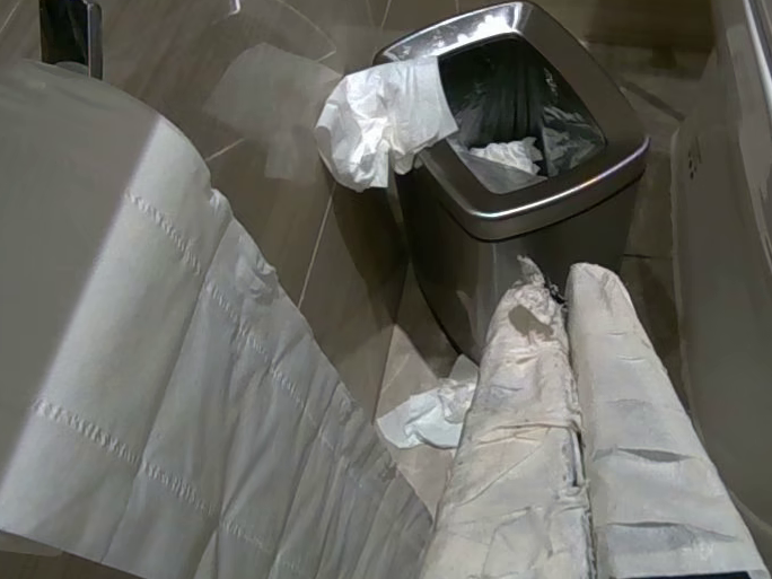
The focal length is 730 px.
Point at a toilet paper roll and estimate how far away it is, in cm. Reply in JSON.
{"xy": [61, 384], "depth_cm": 14.8}
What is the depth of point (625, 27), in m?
1.017
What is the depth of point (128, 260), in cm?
16.4
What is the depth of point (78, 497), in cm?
15.3
